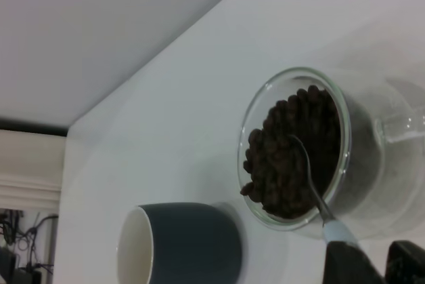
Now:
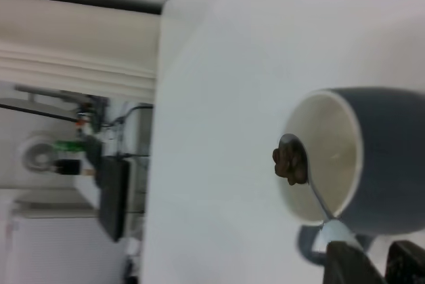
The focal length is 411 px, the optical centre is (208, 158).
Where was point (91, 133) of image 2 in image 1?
[4, 245]
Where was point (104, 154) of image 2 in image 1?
[17, 266]
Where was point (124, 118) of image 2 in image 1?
[36, 228]
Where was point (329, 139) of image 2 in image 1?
[147, 240]
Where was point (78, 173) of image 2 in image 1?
out of view
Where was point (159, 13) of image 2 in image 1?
[65, 135]
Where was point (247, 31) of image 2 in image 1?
[125, 155]
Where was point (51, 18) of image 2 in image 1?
out of view
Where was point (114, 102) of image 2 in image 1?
[26, 213]
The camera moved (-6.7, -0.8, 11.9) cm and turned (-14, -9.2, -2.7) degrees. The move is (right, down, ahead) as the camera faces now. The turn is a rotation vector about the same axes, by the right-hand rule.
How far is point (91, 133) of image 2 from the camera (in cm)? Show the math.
Same point in image 1: (4, 245)
Lens distortion: small
Corrected for the turn = (4, 245) rotated by (14, 9.2, 2.7) degrees = (83, 134)
Shift in x = 83 - 91 = -8 px, too small to triangulate
Depth by eye: about 188.1 cm
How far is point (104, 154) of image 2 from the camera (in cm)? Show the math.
Same point in image 1: (17, 266)
Lens distortion: small
Corrected for the turn = (17, 266) rotated by (14, 9.2, 2.7) degrees = (95, 153)
Shift in x = 95 - 104 = -9 px, too small to triangulate
Depth by eye: about 158.4 cm
